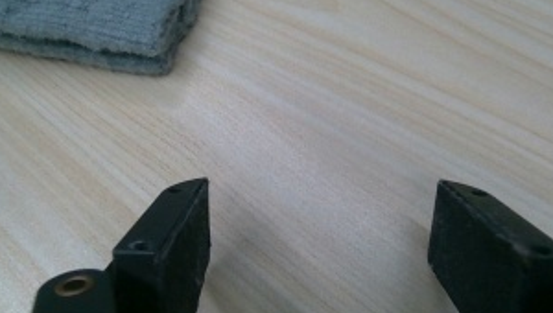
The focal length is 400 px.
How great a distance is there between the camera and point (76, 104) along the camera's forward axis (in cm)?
14.0

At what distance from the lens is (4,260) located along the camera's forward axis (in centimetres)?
11.4

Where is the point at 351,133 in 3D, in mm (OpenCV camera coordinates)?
(24, -7, 128)

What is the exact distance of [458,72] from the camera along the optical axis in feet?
0.448

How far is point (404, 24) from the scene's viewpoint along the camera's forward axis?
0.149m

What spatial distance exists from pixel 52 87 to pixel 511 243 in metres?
0.148

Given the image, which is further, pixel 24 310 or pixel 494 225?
pixel 24 310

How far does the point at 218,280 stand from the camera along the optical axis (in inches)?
4.24

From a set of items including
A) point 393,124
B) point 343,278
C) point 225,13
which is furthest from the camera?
point 225,13

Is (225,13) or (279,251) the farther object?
(225,13)

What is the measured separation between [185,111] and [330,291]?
7.5cm

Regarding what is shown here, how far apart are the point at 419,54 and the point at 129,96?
0.335ft

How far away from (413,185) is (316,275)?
0.040 meters

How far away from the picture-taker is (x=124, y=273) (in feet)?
0.210

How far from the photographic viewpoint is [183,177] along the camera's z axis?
12.4 cm

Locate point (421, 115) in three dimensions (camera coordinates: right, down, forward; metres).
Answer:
(0.047, -0.013, 0.129)

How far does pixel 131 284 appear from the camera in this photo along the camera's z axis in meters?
0.064

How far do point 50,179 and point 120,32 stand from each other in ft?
0.183

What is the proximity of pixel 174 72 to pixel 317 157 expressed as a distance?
0.061 meters

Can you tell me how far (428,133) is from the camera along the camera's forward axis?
0.126m

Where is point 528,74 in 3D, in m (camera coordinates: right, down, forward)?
(0.085, -0.028, 0.134)

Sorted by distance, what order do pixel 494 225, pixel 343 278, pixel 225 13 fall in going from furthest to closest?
1. pixel 225 13
2. pixel 343 278
3. pixel 494 225

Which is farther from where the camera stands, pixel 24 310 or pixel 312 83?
pixel 312 83
